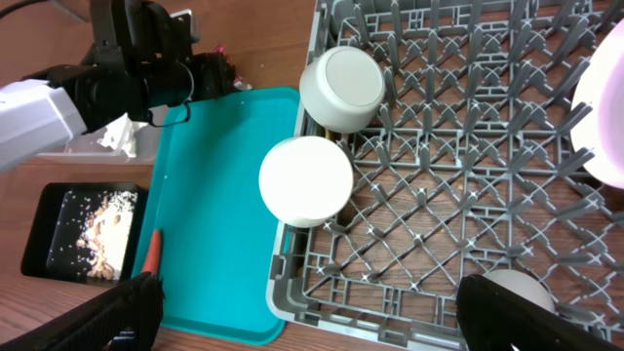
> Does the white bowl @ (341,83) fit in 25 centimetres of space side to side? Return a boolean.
True
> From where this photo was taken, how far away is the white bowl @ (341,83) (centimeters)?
39.5 centimetres.
